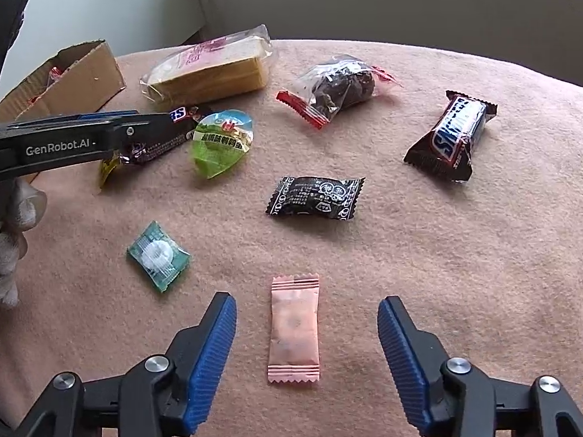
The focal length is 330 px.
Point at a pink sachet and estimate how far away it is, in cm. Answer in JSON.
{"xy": [294, 329], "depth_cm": 13.5}
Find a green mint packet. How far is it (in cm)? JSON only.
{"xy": [157, 257], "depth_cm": 16.5}
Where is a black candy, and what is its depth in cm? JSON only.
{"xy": [314, 197], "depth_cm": 17.1}
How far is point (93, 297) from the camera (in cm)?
15.9
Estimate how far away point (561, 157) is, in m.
0.177
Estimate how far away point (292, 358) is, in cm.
12.8
